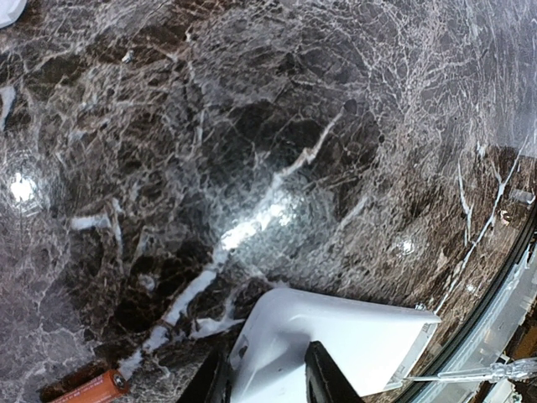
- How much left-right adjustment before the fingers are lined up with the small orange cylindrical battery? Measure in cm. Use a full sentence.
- The left-right offset of the small orange cylindrical battery with respect to the end effector is 5cm left.
